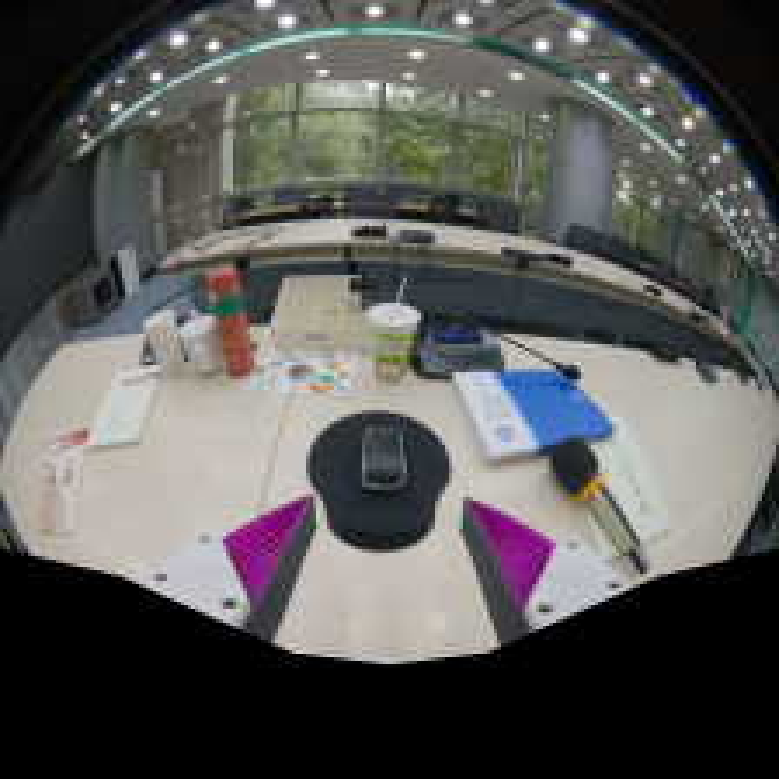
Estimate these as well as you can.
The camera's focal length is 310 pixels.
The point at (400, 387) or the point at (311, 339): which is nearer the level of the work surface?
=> It's the point at (400, 387).
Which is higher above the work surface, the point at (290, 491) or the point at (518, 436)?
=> It's the point at (518, 436).
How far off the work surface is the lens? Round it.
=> It's 37 cm up.
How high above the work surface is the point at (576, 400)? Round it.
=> Its height is 3 cm.
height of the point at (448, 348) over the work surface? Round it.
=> It's 4 cm up.
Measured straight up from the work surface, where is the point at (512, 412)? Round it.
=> Its height is 3 cm.
